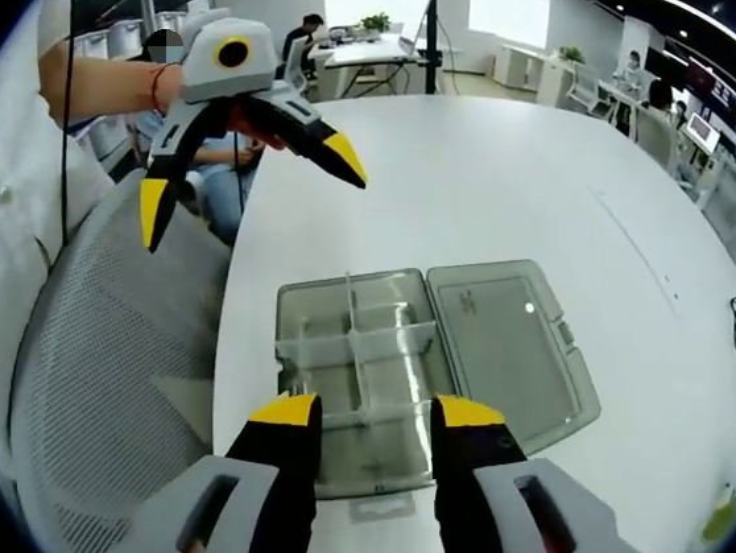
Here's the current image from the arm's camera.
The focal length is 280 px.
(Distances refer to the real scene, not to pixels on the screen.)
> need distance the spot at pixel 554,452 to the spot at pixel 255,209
0.435 meters
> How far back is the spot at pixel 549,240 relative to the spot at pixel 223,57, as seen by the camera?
0.159 meters
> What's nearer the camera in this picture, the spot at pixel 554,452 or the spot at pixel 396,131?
the spot at pixel 554,452
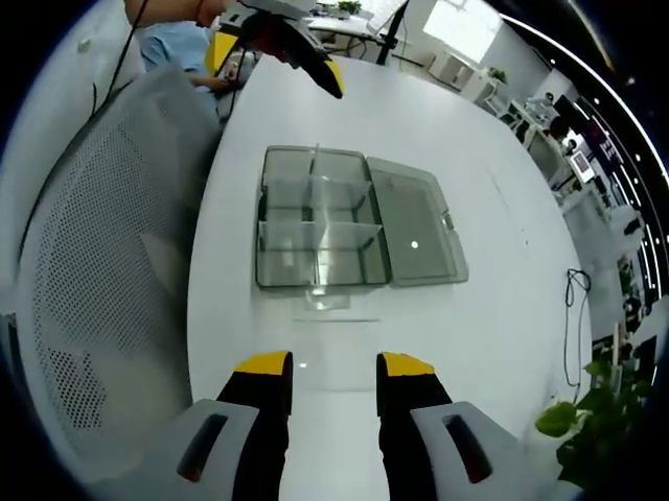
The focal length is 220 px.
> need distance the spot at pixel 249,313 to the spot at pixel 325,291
0.081 meters
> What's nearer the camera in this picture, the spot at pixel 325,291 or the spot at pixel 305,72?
the spot at pixel 325,291
